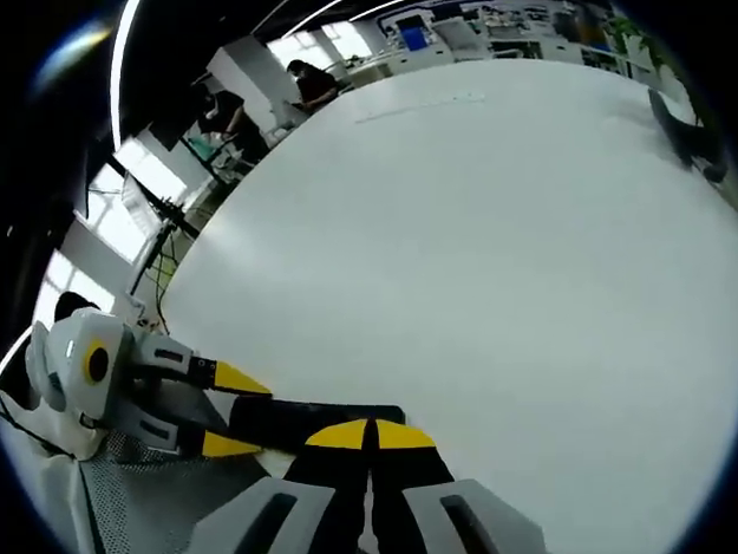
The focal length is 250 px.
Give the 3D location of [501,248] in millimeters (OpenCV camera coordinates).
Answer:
(92, -22, 157)

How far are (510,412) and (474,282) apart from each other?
0.09 meters

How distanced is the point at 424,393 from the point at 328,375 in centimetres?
7.0

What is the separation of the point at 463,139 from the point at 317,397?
315 mm

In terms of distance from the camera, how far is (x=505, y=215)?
6.72 inches

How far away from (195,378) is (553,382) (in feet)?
0.76

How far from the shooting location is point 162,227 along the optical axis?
545mm

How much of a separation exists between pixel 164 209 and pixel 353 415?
89.7 centimetres

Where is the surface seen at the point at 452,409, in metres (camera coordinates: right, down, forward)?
(0.046, 0.070, 0.115)

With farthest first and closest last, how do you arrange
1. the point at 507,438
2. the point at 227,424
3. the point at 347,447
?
the point at 227,424 > the point at 507,438 > the point at 347,447

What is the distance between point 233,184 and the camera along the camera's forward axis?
1.87 meters

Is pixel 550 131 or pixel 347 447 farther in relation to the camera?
pixel 550 131

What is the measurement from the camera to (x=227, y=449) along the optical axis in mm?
116

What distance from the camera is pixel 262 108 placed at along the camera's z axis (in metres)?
2.70

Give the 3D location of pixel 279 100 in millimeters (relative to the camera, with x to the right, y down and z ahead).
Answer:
(-1060, -2156, 2316)

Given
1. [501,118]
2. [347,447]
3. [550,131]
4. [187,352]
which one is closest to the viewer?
[347,447]

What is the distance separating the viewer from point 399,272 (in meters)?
0.19

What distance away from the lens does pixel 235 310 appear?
272mm

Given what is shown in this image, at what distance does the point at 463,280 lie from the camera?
158 mm

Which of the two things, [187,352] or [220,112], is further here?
[220,112]

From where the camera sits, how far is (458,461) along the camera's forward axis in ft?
0.32

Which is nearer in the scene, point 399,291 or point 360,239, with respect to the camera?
point 399,291

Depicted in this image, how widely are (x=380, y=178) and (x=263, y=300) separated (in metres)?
0.19
